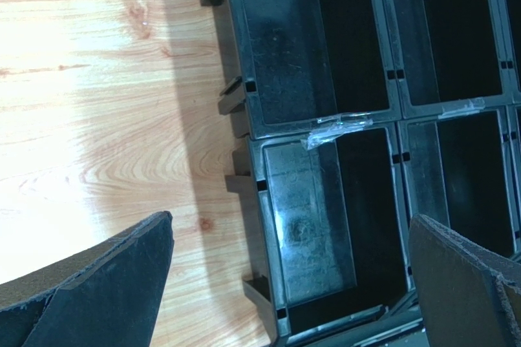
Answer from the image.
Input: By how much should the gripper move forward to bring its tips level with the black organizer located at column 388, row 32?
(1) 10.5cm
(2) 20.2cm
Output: 2
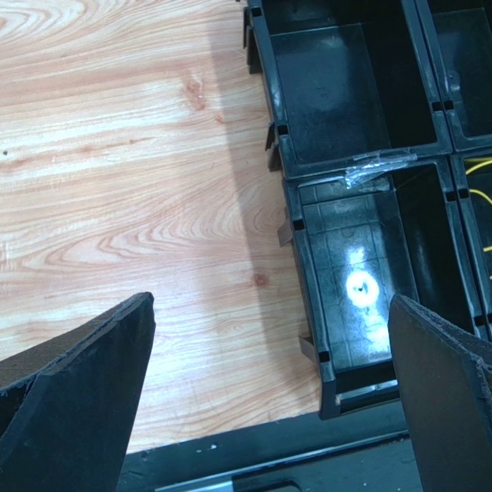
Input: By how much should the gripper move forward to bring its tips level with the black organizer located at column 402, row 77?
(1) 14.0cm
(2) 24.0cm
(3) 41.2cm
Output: 2
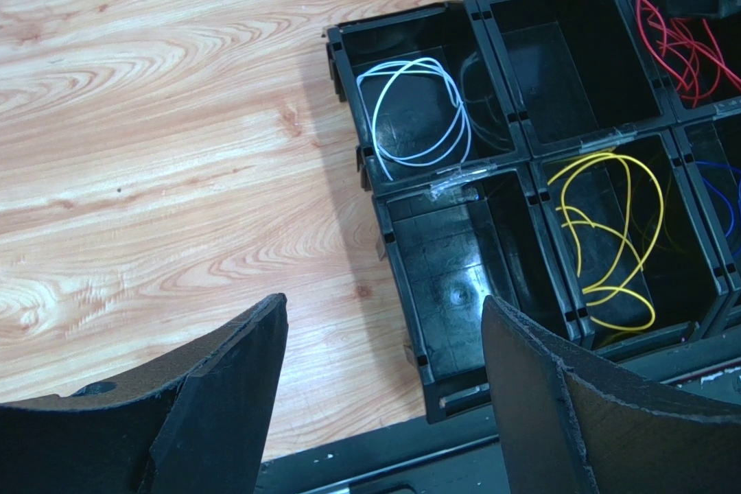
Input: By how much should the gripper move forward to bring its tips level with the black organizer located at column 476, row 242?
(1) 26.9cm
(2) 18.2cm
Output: 2
